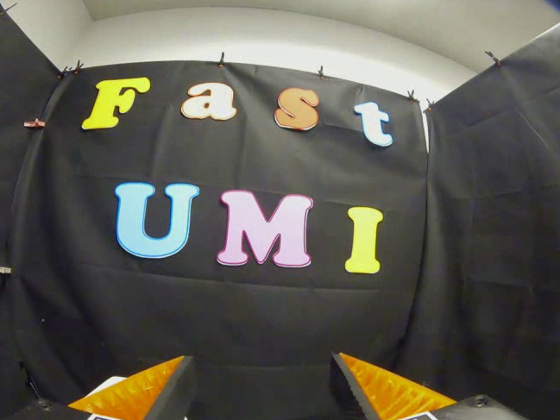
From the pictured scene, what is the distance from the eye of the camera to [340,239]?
1091 millimetres

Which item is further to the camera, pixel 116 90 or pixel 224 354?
pixel 116 90

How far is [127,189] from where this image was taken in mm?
952

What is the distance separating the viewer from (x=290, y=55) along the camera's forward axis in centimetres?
134.1

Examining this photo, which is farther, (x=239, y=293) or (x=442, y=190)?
(x=442, y=190)

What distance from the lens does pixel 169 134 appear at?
1.054m

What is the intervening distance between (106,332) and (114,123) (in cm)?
96.9

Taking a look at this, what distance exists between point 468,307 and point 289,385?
31.54 inches

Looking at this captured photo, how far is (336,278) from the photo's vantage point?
104.4cm

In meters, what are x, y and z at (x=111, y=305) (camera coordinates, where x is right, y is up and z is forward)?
(-0.601, -0.376, 0.823)

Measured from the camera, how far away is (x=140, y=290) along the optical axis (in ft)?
2.833

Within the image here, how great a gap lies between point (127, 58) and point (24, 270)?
128.8cm

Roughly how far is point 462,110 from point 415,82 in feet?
1.714

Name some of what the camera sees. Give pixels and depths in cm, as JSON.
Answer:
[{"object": "white room wall", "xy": [260, 35], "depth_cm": 135.0}]

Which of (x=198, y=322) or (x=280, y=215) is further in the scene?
(x=280, y=215)

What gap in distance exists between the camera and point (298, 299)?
0.987m

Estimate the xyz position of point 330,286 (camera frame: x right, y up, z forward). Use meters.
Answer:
(0.197, -0.332, 1.030)

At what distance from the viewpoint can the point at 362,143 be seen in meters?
1.255
